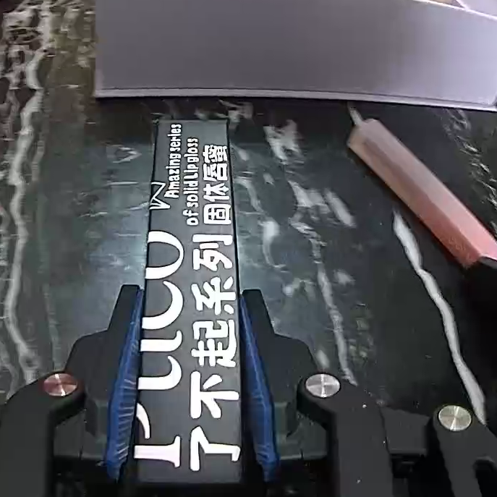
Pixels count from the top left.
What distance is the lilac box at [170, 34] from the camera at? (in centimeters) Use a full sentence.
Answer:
The lilac box at [170, 34] is at a depth of 16.8 cm.
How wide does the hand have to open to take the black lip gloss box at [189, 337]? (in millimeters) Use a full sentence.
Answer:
Width-wise, the black lip gloss box at [189, 337] comes in at 24 mm.
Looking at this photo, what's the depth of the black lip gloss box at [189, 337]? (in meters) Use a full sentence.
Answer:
The camera is separated from the black lip gloss box at [189, 337] by 0.104 m.
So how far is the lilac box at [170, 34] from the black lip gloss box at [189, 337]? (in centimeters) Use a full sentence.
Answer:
Measured in 3D, the distance from the lilac box at [170, 34] to the black lip gloss box at [189, 337] is 11.6 cm.
